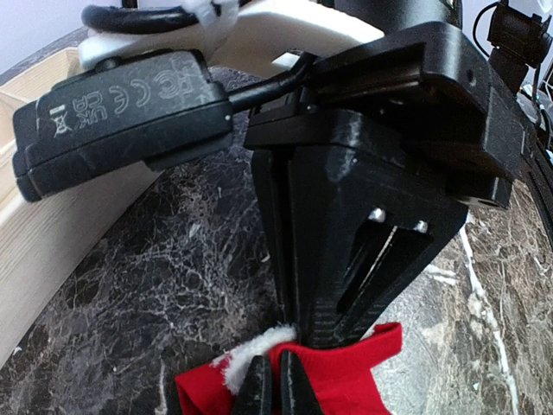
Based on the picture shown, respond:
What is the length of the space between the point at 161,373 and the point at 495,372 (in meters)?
0.161

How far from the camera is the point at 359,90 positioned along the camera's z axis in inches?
2.54

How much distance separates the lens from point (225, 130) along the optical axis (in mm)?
62

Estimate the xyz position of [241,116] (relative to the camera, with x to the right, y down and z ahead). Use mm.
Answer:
(-21, -71, 222)

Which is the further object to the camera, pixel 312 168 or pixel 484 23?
pixel 484 23

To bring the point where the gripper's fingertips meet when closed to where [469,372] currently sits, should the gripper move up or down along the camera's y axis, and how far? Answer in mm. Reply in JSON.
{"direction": "down", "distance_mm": 28}

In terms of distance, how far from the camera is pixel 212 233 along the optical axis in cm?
15.1

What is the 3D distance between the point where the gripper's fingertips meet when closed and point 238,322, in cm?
3.5

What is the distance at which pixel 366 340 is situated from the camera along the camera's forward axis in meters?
0.100

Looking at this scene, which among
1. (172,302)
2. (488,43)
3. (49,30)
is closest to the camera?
(172,302)

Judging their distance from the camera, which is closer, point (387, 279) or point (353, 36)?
point (353, 36)

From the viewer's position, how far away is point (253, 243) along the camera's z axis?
149 millimetres

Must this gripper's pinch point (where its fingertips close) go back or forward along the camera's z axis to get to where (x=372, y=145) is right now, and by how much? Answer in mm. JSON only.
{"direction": "back", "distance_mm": 21}

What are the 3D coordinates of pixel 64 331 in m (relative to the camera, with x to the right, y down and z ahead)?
(-0.095, 0.057, 0.107)

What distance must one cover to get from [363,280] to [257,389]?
52 mm

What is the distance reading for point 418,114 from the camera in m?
0.066

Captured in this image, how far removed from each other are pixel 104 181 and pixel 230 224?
0.069 metres

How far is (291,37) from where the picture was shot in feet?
0.210

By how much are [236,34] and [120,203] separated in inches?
4.68

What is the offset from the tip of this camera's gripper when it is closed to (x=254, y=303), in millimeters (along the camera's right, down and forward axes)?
(-9, -9, 38)

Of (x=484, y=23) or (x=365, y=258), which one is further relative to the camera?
(x=484, y=23)

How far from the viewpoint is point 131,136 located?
5.2 centimetres

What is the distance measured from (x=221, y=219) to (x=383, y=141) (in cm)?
10.5

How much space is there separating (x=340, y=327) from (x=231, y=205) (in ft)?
0.300

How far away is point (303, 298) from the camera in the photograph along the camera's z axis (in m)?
0.089

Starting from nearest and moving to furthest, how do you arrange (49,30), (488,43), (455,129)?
(455,129) → (49,30) → (488,43)

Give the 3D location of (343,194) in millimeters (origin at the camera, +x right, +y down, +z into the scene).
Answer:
(18, -3, 71)
